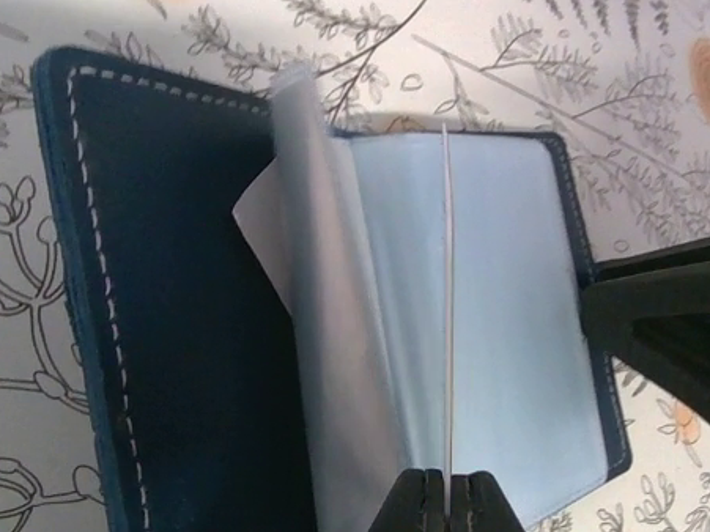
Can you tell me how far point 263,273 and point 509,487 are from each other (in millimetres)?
78

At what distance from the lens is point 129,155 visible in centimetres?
12.4

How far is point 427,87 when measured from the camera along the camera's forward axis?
0.180m

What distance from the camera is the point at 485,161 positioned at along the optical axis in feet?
0.536

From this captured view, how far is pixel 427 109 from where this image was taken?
0.585 feet

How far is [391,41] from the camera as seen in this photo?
0.575ft

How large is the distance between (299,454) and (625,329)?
0.094m

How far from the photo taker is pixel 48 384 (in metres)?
0.123

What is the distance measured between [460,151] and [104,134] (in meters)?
0.077

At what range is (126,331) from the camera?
0.392 ft

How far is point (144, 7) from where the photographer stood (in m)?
0.142

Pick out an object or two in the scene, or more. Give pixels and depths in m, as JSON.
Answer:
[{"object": "thin light card", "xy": [449, 298], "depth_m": 0.150}, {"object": "navy cover", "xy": [167, 343], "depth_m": 0.123}]

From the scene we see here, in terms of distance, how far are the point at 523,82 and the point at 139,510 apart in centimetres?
15.3

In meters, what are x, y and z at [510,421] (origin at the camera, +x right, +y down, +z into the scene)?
(0.038, 0.037, 0.161)

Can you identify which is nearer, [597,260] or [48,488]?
[48,488]

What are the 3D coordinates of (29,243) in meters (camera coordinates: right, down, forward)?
(-0.056, -0.004, 0.125)

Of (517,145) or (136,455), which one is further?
(517,145)

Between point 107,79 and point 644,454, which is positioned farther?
point 644,454
